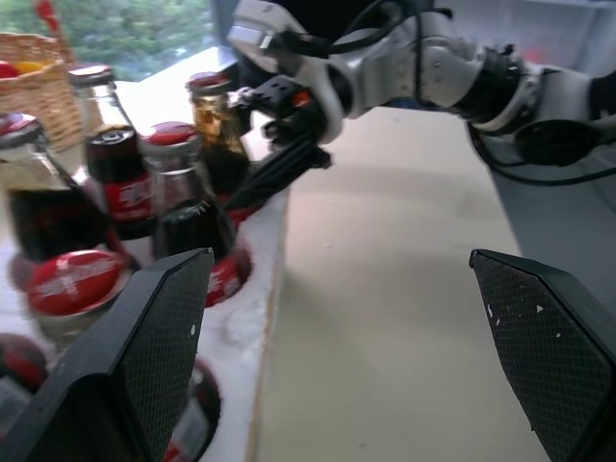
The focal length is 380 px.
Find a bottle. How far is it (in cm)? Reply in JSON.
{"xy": [191, 220], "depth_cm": 18.8}
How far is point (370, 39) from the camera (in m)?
0.290
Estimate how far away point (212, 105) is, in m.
0.232
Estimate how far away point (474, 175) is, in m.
0.494
